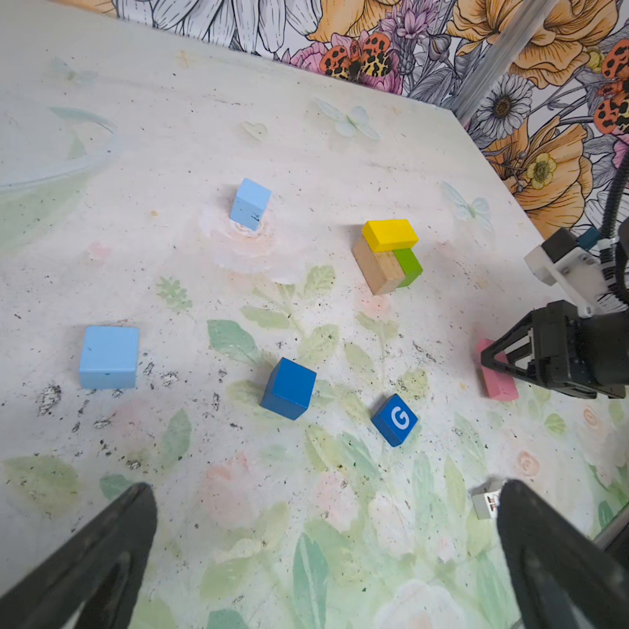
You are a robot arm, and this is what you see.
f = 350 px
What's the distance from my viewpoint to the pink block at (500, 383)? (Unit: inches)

15.1 inches.

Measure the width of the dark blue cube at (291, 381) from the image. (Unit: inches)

1.3 inches.

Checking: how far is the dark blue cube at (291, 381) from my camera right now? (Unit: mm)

266 millimetres.

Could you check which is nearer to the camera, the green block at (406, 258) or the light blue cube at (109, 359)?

The light blue cube.

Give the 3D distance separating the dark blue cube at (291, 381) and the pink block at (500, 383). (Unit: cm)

24.6 centimetres.

